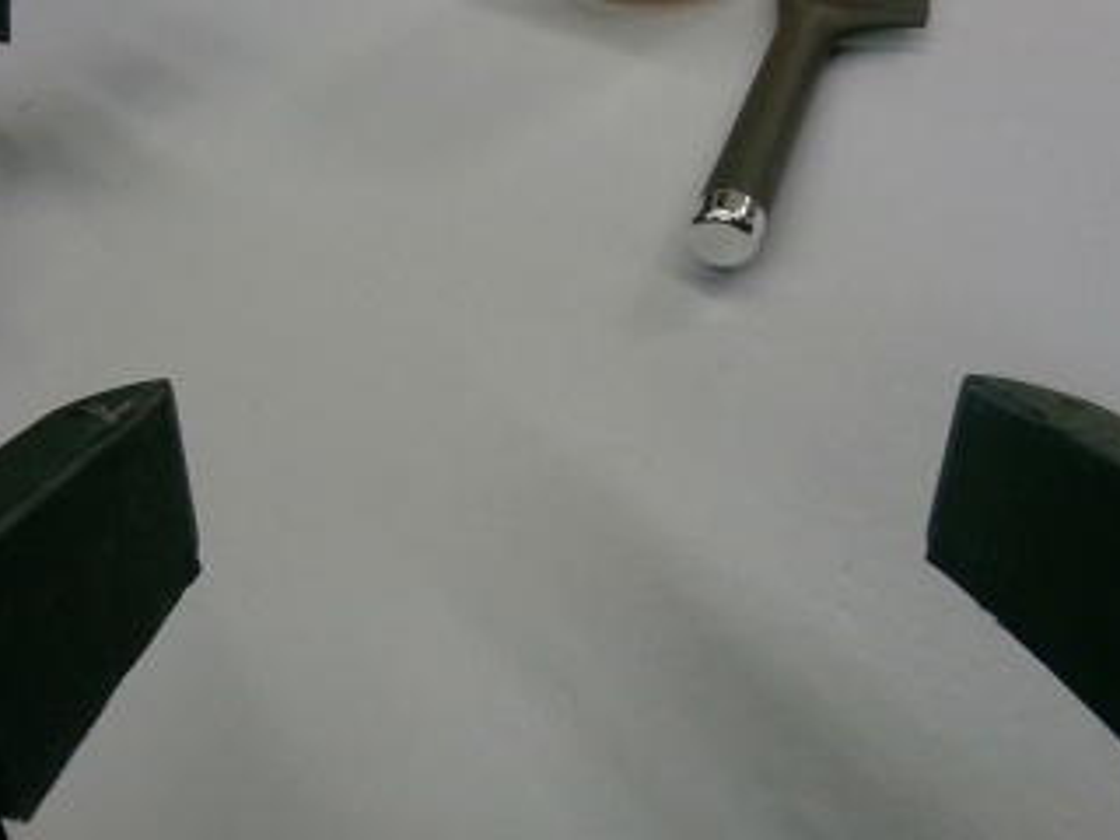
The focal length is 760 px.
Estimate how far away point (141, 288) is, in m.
0.268
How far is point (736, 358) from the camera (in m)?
0.188
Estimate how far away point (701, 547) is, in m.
0.161
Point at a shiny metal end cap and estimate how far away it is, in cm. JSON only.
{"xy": [726, 232], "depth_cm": 19.3}
